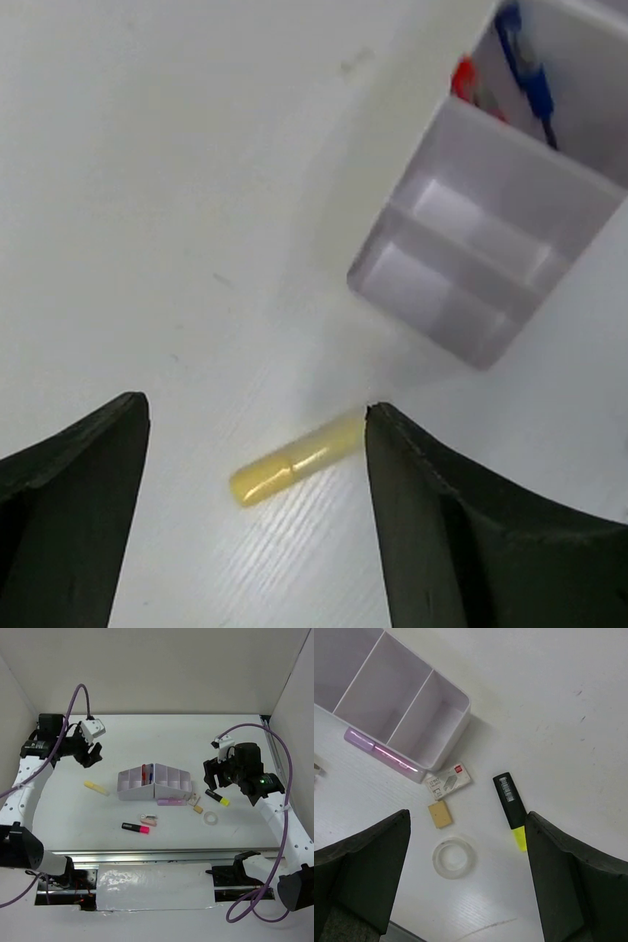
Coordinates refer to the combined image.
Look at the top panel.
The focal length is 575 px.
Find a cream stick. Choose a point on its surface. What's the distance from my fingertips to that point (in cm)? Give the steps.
Where the fingertips would meet: pixel (253, 411), depth ≈ 14.9 cm
Cream stick: pixel (299, 455), depth ≈ 37.6 cm
Forward = object depth - fingertip depth = 37.6 - 14.9 = 22.7 cm
Right of the fingertips ≈ 2.1 cm
Down from the fingertips ≈ 5.4 cm
Straight-line distance = √(forward² + right² + down²) = √(22.7² + 2.1² + 5.4²) = 23.4 cm
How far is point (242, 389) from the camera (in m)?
0.393
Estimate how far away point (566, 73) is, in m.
0.266
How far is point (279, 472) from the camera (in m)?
0.373
